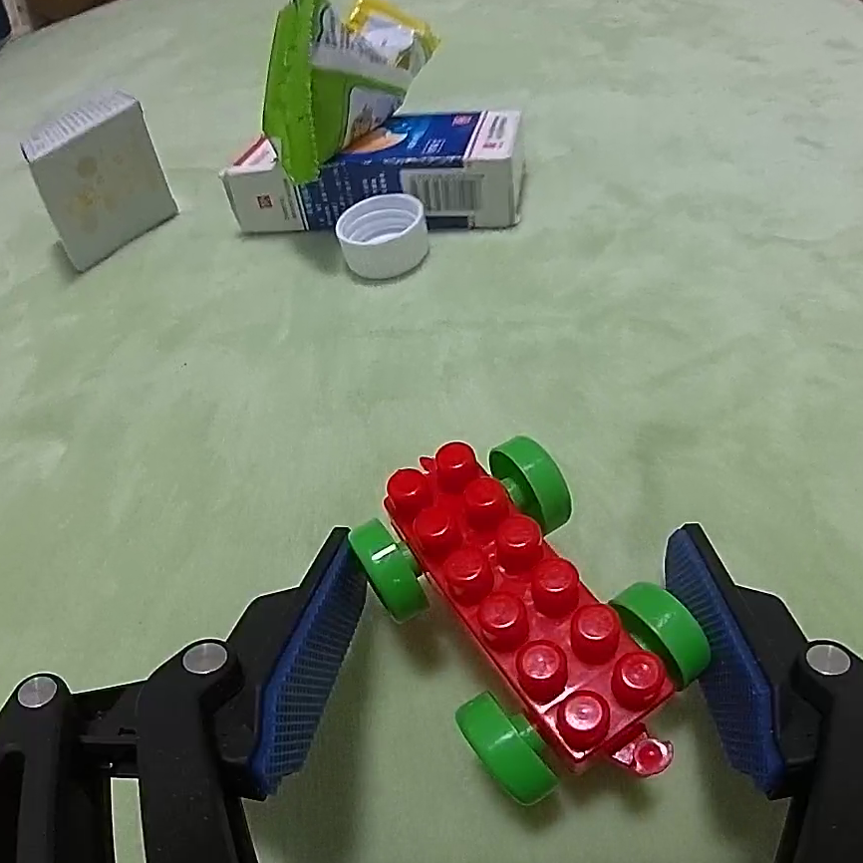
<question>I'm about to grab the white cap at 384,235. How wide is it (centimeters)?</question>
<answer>approximately 3.1 centimeters</answer>
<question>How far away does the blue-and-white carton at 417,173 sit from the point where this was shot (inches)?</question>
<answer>approximately 8.3 inches</answer>
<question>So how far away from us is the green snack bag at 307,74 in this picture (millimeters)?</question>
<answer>approximately 182 millimeters</answer>
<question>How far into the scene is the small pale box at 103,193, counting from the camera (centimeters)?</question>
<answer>approximately 22.1 centimeters</answer>
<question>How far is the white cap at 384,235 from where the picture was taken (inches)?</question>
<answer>approximately 8.4 inches</answer>
